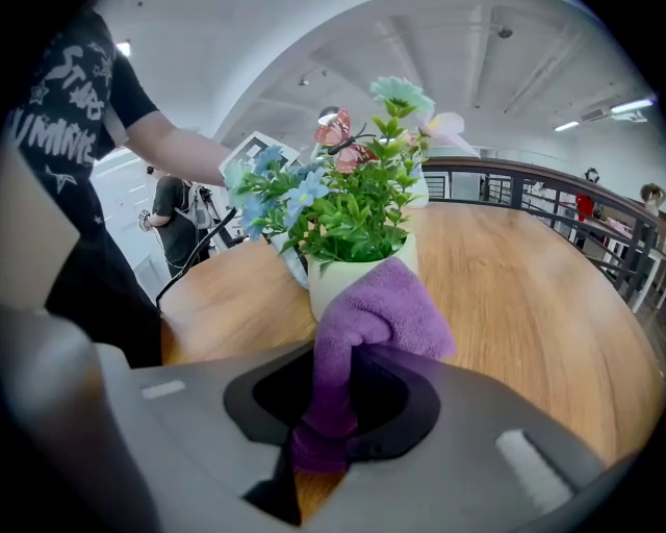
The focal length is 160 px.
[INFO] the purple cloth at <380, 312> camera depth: 9 cm.
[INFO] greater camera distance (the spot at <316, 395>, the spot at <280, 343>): The spot at <280, 343>.
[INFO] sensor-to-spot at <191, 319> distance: 19 cm.
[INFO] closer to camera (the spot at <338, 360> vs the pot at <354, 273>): The spot at <338, 360>.
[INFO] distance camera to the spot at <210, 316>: 19 cm.
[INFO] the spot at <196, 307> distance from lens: 22 cm.
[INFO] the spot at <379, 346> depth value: 9 cm.
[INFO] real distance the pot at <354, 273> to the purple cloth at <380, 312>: 4 cm.
